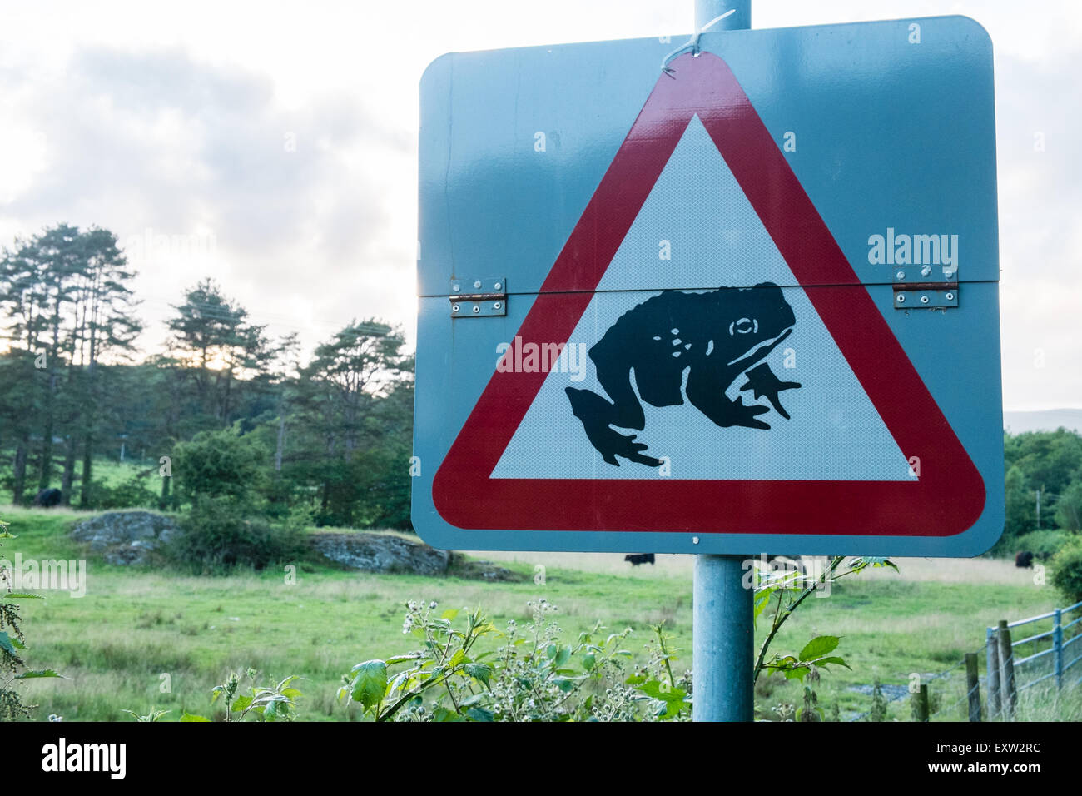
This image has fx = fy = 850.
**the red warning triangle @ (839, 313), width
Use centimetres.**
54.6 centimetres

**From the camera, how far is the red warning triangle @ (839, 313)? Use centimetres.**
93.7 centimetres

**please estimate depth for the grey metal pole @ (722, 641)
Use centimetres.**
88.8 centimetres

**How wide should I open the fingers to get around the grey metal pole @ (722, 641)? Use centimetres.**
6.6 centimetres

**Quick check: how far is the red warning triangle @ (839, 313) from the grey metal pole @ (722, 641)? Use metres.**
0.380 metres

